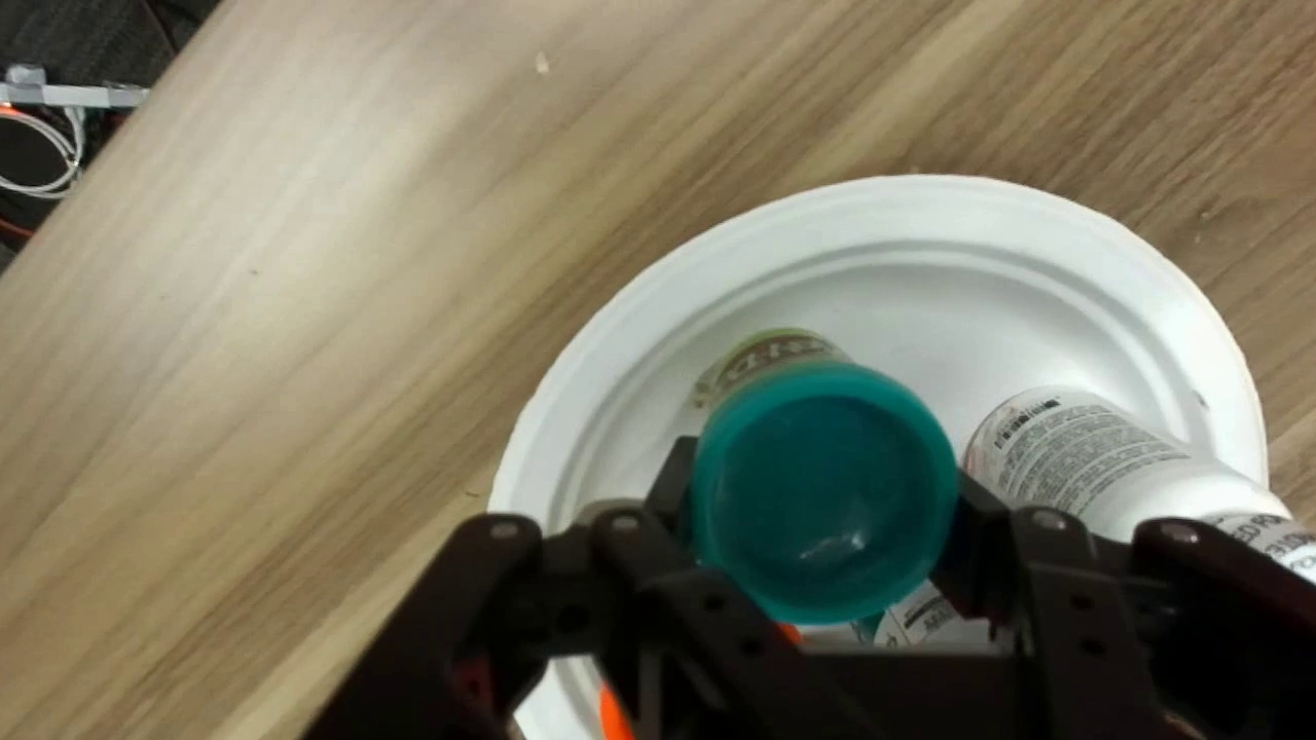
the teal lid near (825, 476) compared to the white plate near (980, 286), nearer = the teal lid
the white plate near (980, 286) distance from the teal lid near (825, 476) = 81 mm
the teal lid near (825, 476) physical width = 51 mm
